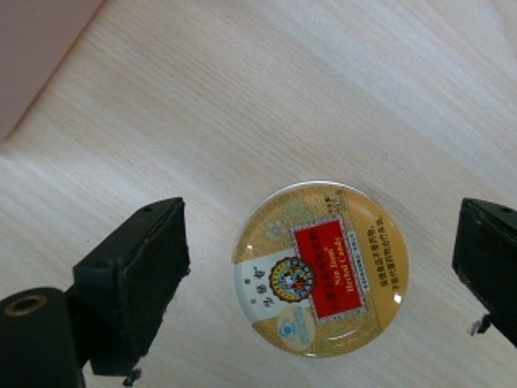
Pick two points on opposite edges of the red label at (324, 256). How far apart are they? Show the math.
Real span ≈ 3.6 cm
Opposite edges: (316, 225), (340, 312)
Span in the image = √((340 - 316)² + (312 - 225)²) = 90 px
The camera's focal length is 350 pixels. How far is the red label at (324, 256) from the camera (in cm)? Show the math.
Distance = focal length × real span / span in the image = 350 × 3.6 / 90 = 14.0 cm
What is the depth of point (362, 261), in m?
0.138
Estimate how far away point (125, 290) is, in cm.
6.2
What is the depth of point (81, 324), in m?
0.062
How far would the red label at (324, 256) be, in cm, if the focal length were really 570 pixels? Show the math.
Distance = focal length × real span / span in the image = 570 × 3.6 / 90 = 22.8 cm
